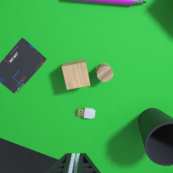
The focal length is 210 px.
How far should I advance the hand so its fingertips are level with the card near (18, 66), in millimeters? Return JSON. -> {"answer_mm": 265}
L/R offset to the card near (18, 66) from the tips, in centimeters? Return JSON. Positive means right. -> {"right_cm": -12.0}
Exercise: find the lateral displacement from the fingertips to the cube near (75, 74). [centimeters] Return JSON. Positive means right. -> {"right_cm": -2.1}
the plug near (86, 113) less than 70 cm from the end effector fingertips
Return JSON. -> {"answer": true}
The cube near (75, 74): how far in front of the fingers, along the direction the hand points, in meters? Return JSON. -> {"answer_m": 0.234}
